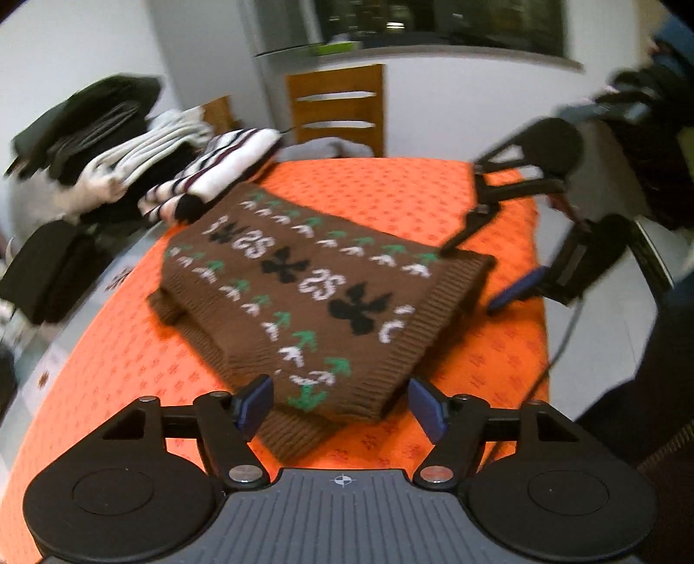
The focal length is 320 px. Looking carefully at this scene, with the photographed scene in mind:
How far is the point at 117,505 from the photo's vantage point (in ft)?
0.124

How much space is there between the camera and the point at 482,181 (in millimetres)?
202

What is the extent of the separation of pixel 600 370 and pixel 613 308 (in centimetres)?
40.0

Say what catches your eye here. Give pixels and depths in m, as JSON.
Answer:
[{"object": "orange tablecloth", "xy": [130, 382], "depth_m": 0.266}, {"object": "wooden chair", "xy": [338, 113], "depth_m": 1.032}, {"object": "brown knitted sweater", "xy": [304, 282], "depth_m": 0.273}]

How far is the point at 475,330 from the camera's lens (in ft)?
0.801

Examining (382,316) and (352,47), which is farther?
(352,47)

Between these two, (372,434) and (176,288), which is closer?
(372,434)

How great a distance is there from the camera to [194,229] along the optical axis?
362mm

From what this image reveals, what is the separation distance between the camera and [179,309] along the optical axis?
300mm

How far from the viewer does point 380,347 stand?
0.674 ft

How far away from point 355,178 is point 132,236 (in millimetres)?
424

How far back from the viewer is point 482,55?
1.216m

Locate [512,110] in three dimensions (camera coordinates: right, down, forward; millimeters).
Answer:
(908, -1008, 1358)

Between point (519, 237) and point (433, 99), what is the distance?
1.560 metres

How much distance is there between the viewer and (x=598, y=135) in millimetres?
147

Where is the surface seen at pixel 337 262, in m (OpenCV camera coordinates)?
(-0.006, -0.030, 0.276)

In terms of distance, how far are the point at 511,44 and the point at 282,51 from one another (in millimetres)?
1165

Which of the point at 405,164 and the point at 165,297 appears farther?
the point at 405,164
